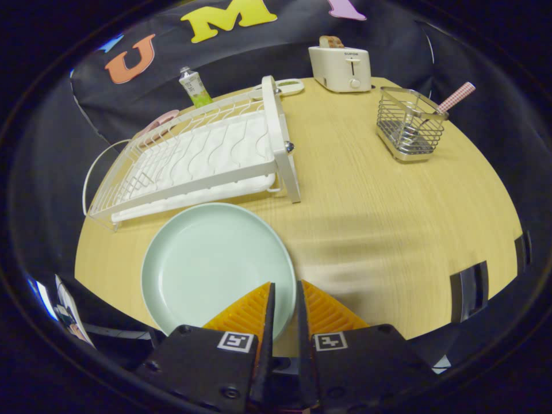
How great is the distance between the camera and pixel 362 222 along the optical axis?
18.8 cm

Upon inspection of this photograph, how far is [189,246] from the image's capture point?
0.696ft

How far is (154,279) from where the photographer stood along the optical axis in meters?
0.190

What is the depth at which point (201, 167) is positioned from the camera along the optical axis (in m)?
0.296

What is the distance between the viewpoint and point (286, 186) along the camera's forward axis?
0.191 m

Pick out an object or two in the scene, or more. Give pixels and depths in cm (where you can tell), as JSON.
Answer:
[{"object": "white dish rack", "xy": [202, 158], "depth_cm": 31.3}, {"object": "wire basket", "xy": [410, 123]}, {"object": "spoon", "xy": [455, 96]}, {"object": "white toaster", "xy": [341, 68]}, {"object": "pale green plate", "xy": [208, 264], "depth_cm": 19.5}, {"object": "green tube", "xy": [194, 87], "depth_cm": 38.7}]

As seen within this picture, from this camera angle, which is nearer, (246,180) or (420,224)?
(420,224)

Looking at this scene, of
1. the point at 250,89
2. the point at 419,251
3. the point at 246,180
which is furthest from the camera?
the point at 250,89

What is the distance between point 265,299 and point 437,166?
1.058ft

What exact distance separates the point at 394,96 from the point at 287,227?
21.72 inches

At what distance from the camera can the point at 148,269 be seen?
0.189 metres

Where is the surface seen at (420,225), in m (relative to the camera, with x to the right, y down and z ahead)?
(0.168, 0.024, 0.167)

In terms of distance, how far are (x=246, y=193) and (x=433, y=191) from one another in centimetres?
25.6

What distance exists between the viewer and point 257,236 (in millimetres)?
193

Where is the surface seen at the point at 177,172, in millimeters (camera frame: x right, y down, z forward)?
(-187, -75, 309)

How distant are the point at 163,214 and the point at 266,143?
0.215 metres

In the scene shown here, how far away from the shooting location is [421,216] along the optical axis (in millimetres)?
173

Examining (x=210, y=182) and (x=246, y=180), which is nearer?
(x=210, y=182)
